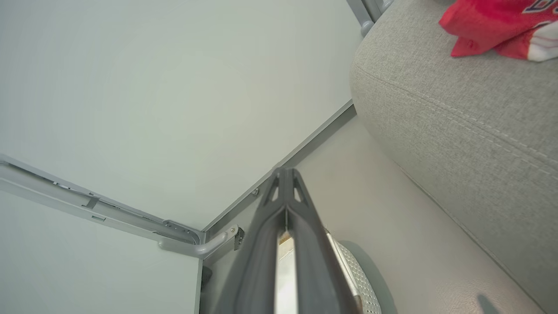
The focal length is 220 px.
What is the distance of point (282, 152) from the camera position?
0.755 m

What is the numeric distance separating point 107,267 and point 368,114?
760 mm

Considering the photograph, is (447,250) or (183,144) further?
(183,144)

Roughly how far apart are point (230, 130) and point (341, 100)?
0.365m

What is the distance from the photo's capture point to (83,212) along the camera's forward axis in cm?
61.7

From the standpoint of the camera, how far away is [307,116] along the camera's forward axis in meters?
0.690

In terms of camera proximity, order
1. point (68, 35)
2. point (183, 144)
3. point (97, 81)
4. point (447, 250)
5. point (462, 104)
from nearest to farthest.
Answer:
point (462, 104)
point (447, 250)
point (68, 35)
point (97, 81)
point (183, 144)

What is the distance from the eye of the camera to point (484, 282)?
1.080ft

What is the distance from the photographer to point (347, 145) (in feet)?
2.286

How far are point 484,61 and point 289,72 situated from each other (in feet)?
1.572

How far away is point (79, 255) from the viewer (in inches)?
21.37

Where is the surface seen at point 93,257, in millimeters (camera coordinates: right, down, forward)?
(-509, 276, 562)

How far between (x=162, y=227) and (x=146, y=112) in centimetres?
47.8

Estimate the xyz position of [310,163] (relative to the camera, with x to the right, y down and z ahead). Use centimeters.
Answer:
(11.6, 2.6, 77.6)

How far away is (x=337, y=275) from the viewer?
0.181 ft

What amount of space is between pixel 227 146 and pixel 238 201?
0.265m

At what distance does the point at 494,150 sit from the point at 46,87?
82.5cm

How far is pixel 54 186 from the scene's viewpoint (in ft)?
2.074

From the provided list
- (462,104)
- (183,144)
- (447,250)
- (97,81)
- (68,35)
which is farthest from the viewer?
(183,144)

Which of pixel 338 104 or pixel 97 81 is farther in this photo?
pixel 338 104

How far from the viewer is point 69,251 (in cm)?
53.2

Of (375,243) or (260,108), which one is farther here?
(260,108)

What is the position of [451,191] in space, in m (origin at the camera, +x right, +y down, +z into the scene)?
(0.183, 0.036, 0.221)
